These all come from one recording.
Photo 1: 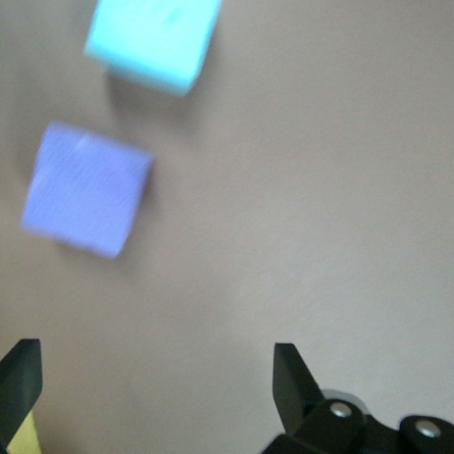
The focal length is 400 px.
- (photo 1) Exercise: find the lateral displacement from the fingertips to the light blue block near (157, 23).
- 0.003 m to the left
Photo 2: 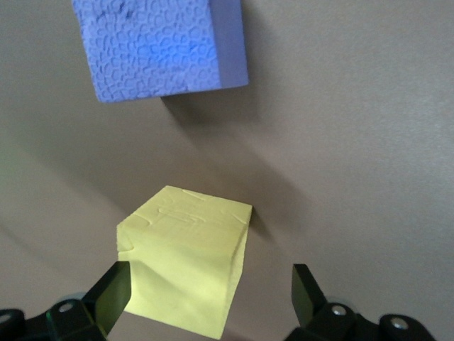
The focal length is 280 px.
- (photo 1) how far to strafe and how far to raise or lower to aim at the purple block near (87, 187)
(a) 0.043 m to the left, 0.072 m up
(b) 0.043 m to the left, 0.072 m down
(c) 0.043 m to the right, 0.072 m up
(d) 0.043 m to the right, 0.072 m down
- (a)
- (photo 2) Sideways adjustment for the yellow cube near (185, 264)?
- 0.011 m to the left
